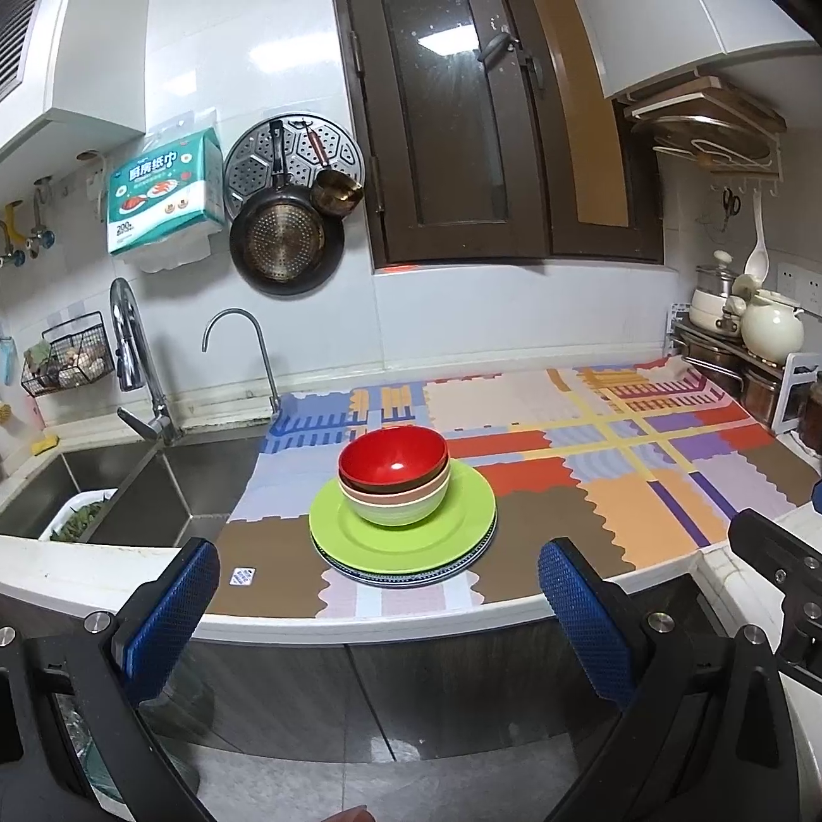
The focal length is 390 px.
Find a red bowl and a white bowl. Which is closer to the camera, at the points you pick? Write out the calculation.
Red bowl: at (388, 460), depth ~ 44.4 cm
White bowl: at (409, 512), depth ~ 37.9 cm
Compare the depths: 37.9 < 44.4
Answer: white bowl
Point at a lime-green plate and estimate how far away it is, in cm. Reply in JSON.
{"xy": [441, 537], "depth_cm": 39.1}
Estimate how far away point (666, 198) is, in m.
0.610
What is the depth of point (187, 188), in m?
0.505
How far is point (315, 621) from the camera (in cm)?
32.5
